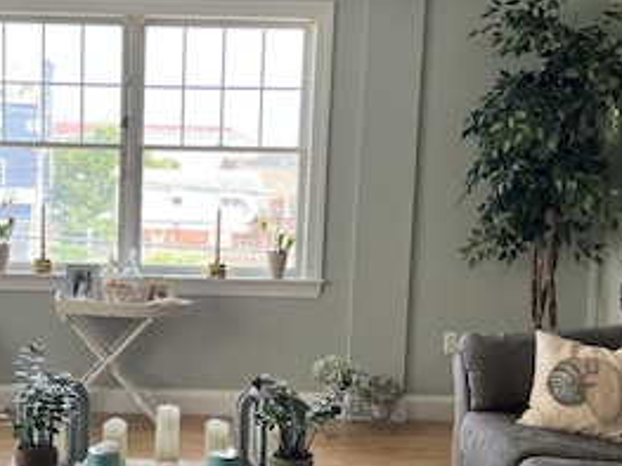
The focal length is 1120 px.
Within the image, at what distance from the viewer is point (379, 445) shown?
5438 mm

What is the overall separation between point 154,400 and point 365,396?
107cm

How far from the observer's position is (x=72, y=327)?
5582 mm

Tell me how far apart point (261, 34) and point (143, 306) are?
1.57 metres

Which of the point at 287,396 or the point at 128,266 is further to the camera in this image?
the point at 128,266

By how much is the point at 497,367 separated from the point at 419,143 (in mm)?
1830

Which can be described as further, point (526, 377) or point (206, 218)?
point (206, 218)

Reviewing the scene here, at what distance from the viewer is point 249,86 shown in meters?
5.85

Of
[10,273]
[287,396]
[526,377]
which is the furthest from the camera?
[10,273]

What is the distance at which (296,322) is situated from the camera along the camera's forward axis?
19.2 ft

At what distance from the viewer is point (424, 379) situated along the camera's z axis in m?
5.99

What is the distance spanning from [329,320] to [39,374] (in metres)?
2.85

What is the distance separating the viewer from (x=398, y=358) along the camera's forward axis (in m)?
5.91

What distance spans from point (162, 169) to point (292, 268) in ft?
2.81

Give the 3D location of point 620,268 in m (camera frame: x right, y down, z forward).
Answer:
(1.48, 0.18, 5.73)

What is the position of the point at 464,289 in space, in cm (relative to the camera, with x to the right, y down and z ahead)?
(78, 30, 595)

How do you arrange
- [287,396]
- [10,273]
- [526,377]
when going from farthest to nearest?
[10,273]
[526,377]
[287,396]

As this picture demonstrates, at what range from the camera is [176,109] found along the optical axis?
5.79 m

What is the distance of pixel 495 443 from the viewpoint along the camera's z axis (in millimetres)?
3935

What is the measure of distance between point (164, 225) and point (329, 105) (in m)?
1.05

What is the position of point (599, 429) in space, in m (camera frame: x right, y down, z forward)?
(0.97, 0.67, 4.00)

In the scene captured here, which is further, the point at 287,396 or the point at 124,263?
the point at 124,263

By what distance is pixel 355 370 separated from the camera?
19.1 feet
